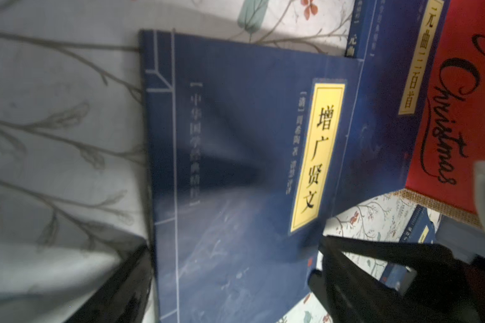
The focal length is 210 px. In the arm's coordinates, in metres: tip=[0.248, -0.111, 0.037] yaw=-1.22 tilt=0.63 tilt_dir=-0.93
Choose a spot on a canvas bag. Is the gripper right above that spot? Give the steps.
Canvas bag: pixel (472, 78)
Going straight down, the gripper lands at: (218, 235)
Gap right in the picture ≈ 0.235 m
Gap up in the picture ≈ 0.065 m
Picture right, in the arm's axes = (cos(yaw), sin(yaw)) = (cos(-1.22), sin(-1.22)) = (0.344, -0.939)
Picture up, in the arm's axes = (-sin(yaw), cos(yaw)) = (0.939, 0.344)
Move = gap right * picture right + gap up * picture up = 0.235 * (0.344, -0.939) + 0.065 * (0.939, 0.344) = (0.142, -0.198) m
Target = tip + move = (0.248, -0.111) + (0.142, -0.198) = (0.390, -0.309) m
Distance to move = sqrt(0.142^2 + (-0.198)^2) = 0.244 m
Lined up (within 0.02 m)? 0.244 >= 0.02, so no
